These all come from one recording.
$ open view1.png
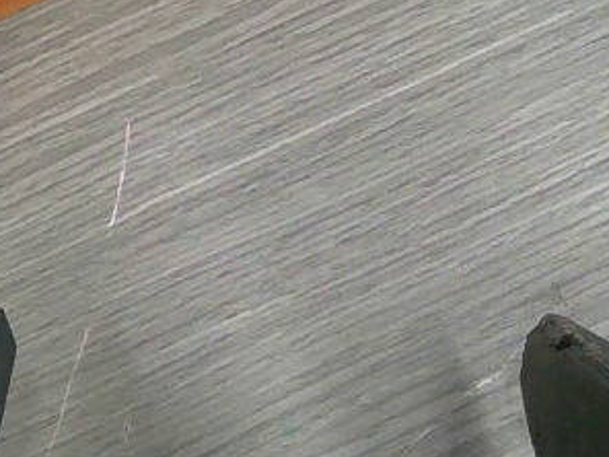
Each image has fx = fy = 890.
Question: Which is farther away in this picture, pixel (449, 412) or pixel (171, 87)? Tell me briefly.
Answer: Pixel (171, 87), I'd say.

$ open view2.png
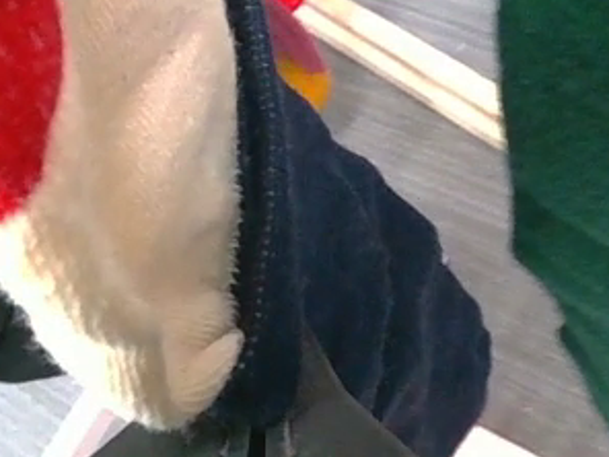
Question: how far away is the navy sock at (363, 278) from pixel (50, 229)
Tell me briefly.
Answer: Approximately 83 mm.

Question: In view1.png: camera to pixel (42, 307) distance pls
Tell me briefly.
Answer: Depth: 202 mm.

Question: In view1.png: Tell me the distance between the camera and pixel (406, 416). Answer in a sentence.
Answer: It's about 186 mm away.

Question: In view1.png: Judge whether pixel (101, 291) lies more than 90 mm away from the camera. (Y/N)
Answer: Y.

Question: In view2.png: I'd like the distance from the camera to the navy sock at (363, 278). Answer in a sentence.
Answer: It's roughly 142 mm from the lens.

